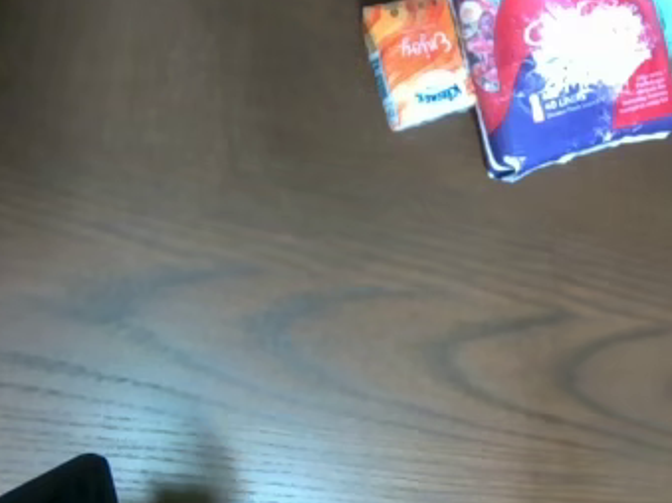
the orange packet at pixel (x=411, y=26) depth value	39.0 centimetres
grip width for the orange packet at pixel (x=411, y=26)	5.4 centimetres
